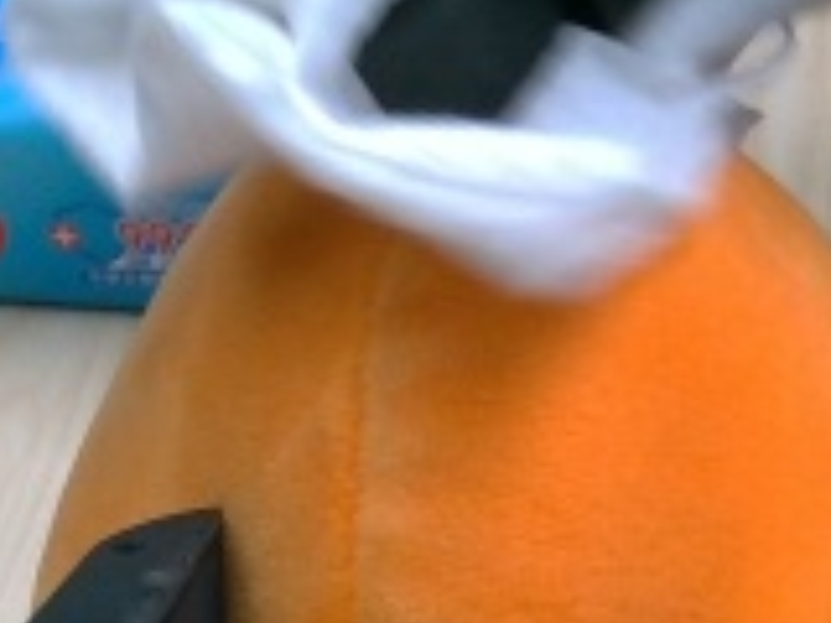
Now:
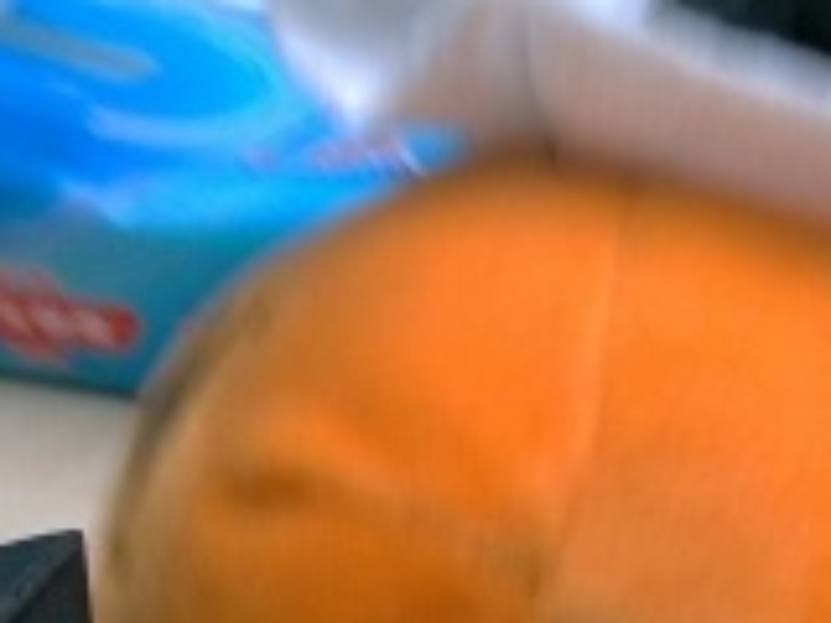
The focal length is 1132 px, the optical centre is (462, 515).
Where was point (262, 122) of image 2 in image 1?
out of view
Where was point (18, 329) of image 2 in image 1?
out of view
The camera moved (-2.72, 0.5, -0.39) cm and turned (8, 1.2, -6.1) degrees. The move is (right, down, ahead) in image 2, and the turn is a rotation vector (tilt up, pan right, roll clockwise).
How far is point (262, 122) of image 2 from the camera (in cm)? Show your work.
Same point in image 1: out of view, so can't triangulate
Estimated depth ≈ 27.2 cm
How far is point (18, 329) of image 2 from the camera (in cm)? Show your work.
Same point in image 1: out of view, so can't triangulate
Estimated depth ≈ 26.2 cm
